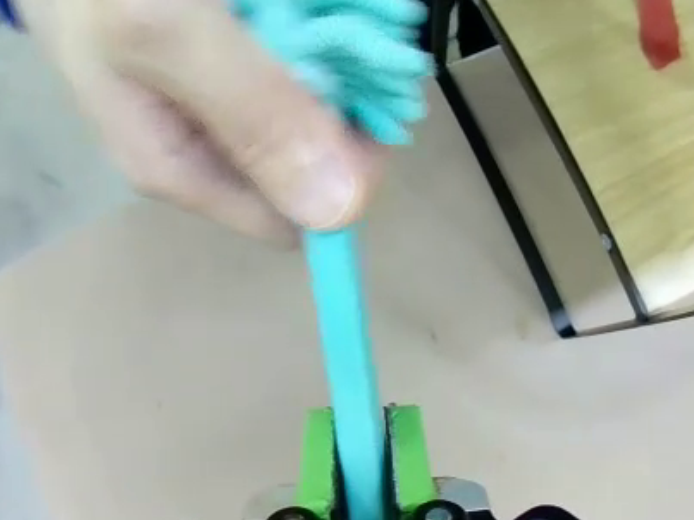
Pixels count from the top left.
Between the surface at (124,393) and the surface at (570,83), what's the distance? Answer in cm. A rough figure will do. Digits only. 35
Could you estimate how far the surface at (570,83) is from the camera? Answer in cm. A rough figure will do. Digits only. 26
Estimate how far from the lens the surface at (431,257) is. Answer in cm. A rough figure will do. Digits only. 41
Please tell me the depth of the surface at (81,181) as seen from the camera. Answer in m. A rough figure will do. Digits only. 1.48
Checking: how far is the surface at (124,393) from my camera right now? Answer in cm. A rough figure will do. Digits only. 42
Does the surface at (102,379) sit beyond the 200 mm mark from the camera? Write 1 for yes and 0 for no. 1
